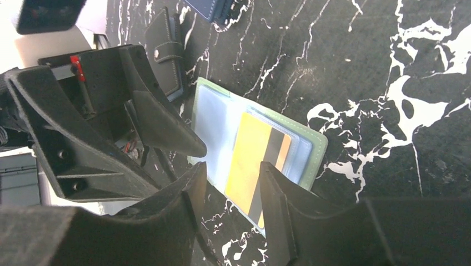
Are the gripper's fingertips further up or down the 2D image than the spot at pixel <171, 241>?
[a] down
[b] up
b
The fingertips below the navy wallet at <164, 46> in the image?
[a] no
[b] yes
b
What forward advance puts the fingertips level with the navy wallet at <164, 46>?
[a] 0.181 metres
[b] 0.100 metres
a
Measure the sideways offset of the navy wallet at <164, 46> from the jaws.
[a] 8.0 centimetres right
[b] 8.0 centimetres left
b
